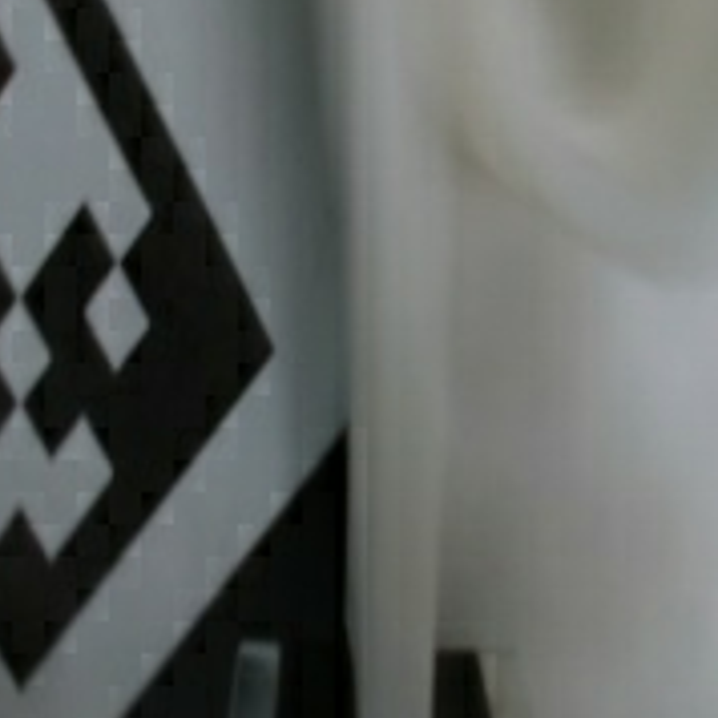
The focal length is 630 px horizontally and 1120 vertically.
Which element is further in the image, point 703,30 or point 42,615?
point 42,615

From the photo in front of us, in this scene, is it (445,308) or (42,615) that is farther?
(42,615)

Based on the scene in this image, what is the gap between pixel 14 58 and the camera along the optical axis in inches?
3.15

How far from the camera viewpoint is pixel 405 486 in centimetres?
7.3

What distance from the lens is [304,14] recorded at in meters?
0.08

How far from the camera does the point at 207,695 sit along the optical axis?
94 millimetres

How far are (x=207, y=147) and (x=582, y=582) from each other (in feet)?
0.18

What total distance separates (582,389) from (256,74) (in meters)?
0.04

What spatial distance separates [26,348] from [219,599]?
0.03 meters

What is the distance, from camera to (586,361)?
7.2cm

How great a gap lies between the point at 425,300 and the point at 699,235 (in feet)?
0.10

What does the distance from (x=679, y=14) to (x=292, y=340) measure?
0.05 meters

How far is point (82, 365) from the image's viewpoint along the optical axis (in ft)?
0.28

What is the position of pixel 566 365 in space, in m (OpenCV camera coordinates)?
(0.023, 0.000, 0.072)

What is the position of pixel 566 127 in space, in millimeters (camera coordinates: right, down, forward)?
(22, -14, 68)

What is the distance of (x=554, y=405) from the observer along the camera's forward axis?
0.07 metres

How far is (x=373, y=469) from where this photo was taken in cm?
7.2

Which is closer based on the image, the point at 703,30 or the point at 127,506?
the point at 703,30

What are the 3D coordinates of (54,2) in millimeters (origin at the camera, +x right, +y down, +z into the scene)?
(-38, -25, 79)

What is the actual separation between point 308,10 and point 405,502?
0.116 feet

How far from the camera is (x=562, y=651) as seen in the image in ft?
0.25
